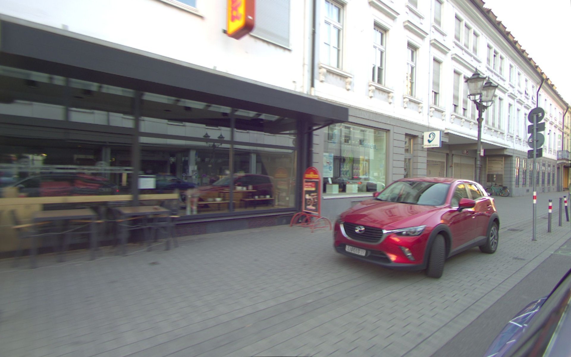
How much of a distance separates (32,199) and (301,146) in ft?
20.8

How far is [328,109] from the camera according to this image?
7.26 meters

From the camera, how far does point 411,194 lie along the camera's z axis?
21.6 ft

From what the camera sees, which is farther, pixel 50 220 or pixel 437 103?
pixel 437 103

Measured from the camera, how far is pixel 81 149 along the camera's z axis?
13392 millimetres

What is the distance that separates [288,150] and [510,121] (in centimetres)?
2241

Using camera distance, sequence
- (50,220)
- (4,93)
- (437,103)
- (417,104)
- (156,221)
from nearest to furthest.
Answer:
(50,220) < (156,221) < (4,93) < (417,104) < (437,103)

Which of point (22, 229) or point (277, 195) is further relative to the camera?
point (277, 195)

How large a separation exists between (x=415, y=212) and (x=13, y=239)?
6.51 m

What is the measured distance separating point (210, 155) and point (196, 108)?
15.0 feet

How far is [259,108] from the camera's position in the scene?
6.58 meters

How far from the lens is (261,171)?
10359mm

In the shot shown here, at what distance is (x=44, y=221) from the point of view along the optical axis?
15.1 feet

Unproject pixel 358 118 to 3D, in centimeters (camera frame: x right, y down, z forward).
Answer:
(276, -197, 1063)

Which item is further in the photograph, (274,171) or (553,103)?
(553,103)

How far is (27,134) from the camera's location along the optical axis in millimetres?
4962

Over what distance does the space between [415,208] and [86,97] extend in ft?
25.2

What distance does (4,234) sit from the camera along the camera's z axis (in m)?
4.87

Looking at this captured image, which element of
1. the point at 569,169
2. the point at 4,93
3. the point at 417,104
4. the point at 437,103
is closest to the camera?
the point at 4,93

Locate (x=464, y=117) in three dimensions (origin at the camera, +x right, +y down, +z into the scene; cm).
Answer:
(1039, -314, 1675)

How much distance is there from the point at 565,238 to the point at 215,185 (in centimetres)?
1015

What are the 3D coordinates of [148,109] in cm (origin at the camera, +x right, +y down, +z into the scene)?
(-391, -185, 867)

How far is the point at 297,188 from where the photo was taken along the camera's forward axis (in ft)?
29.0
